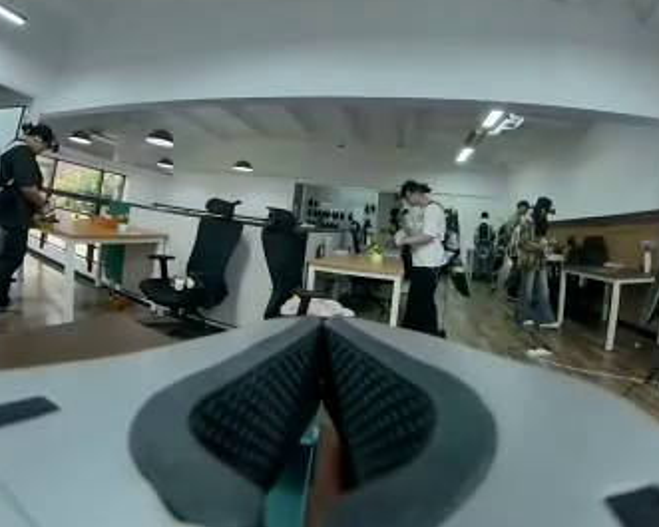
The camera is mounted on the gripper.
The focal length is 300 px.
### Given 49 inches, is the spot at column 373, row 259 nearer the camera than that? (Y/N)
N

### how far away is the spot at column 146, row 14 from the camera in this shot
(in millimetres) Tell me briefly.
The spot at column 146, row 14 lies at roughly 2551 millimetres from the camera.

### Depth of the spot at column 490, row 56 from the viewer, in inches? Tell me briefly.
The spot at column 490, row 56 has a depth from the camera of 74 inches.

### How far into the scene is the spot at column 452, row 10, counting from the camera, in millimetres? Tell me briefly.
The spot at column 452, row 10 has a depth from the camera of 1869 millimetres.

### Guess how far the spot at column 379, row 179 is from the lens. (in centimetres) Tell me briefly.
The camera is separated from the spot at column 379, row 179 by 533 centimetres.

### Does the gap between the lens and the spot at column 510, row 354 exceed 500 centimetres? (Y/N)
N

